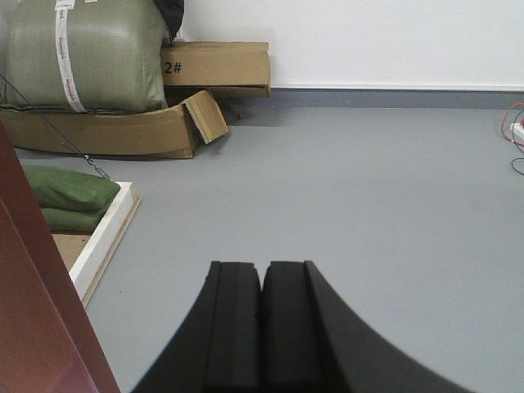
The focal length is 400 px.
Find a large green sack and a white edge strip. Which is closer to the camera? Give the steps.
Large green sack: at (115, 36), depth ≈ 161.9 cm
White edge strip: at (84, 269), depth ≈ 122.8 cm
Depths: 122.8 < 161.9
Answer: white edge strip
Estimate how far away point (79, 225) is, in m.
1.409
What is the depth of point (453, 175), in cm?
172.3
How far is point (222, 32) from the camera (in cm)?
208.6
